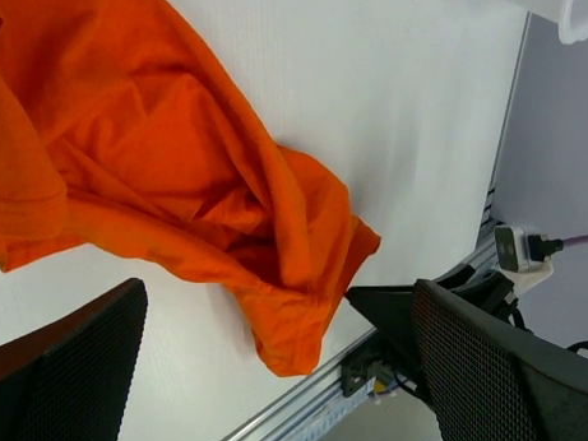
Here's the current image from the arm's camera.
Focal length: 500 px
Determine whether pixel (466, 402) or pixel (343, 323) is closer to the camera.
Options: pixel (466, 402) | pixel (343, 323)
pixel (466, 402)
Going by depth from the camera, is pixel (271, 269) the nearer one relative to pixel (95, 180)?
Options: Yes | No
No
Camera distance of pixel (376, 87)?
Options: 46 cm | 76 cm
46 cm
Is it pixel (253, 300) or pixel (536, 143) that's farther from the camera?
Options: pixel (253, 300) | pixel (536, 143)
pixel (536, 143)
